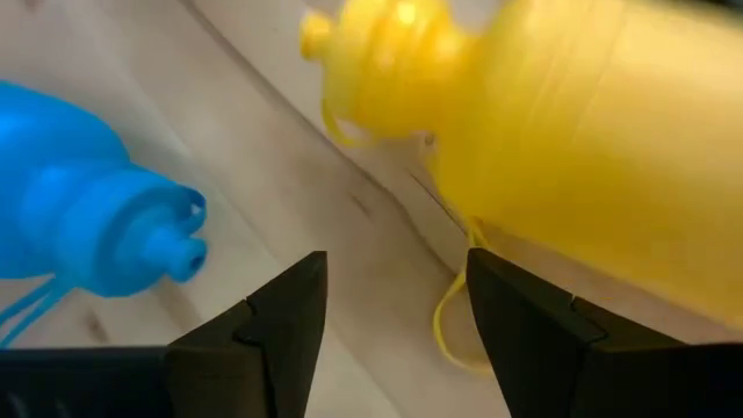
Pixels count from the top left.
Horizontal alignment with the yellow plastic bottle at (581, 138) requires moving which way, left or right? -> right
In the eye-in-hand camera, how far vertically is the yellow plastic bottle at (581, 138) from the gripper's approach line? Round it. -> up 0.04 m
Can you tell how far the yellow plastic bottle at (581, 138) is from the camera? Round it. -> around 0.09 m
